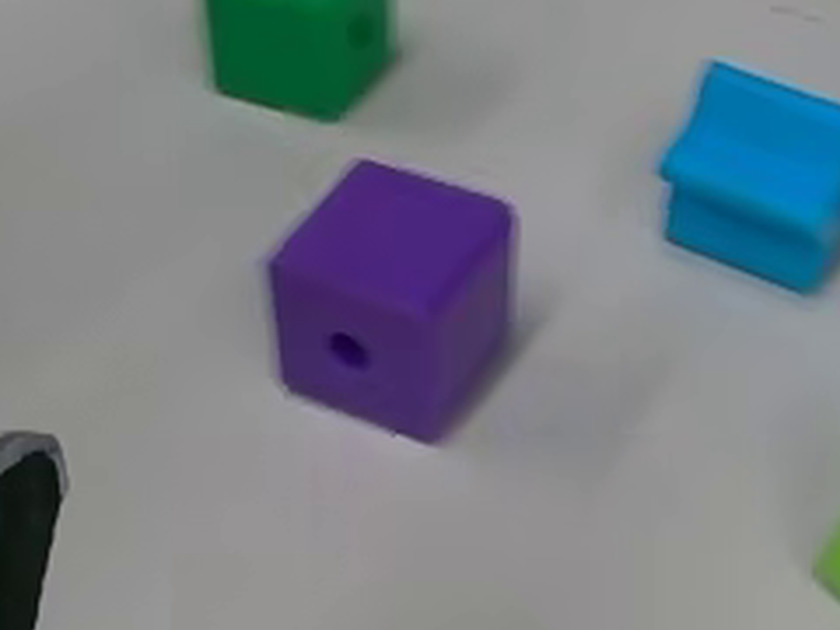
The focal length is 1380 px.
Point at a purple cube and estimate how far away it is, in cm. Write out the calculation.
Location: (390, 281)
Opposite edges: (351, 412), (428, 179)
Size in pixels = √((428 - 351)² + (412 - 179)²) = 245 px
Real size ≈ 3.9 cm
Distance = focal length · real size / size in pixels = 1380 · 3.9 / 245 = 22.0 cm
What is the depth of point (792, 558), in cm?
19.8
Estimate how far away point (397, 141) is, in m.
0.28
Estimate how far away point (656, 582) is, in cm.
19.5
